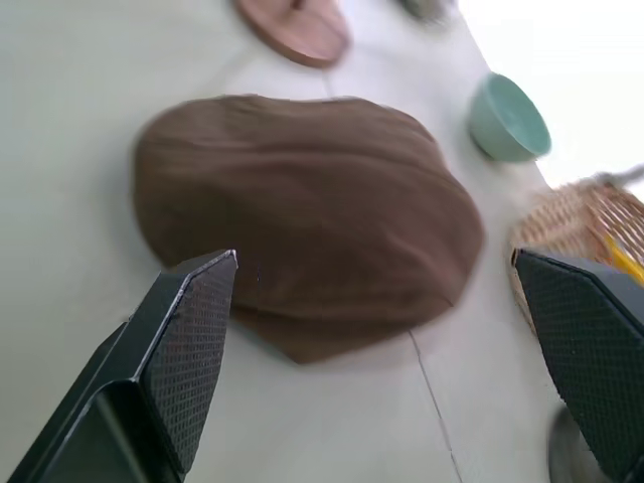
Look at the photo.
I'd like to know how much farther the point at (428, 312) is than the point at (597, 422) from where the camera is. Answer in centimetres.
~18.8 centimetres.
How much is the distance from the point at (597, 422) to the point at (578, 247) (centimetres)?
~42.5 centimetres.
how far is it the point at (407, 271) to the point at (146, 462)
Answer in centimetres.
~19.8 centimetres.
